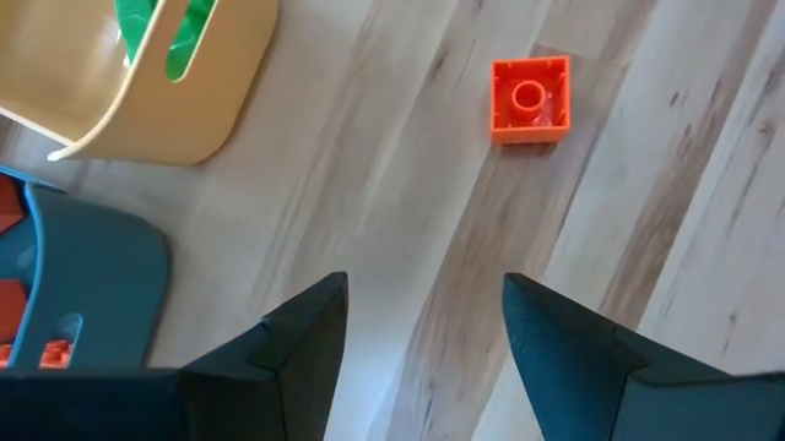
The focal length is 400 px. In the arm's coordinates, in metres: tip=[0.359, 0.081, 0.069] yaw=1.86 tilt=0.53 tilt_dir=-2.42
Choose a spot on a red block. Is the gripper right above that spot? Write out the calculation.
Red block: pixel (529, 99)
Going straight down, the gripper lands at: (458, 286)
Error right in the image ~ 0.034 m
Error up in the image ~ 0.082 m
Image right, in the arm's axes = (cos(yaw), sin(yaw)) = (cos(1.86), sin(1.86)) = (-0.285, 0.958)
Image up, in the arm's axes = (-sin(yaw), cos(yaw)) = (-0.958, -0.285)
Move = error right * image right + error up * image up = 0.034 * (-0.285, 0.958) + 0.082 * (-0.958, -0.285) = (-0.088, 0.009) m
Target = tip + move = (0.359, 0.081) + (-0.088, 0.009) = (0.271, 0.090) m
Distance to move = sqrt((-0.088)**2 + 0.009**2) = 0.088 m
Lined up (within 0.02 m)? 0.088 >= 0.02, so no
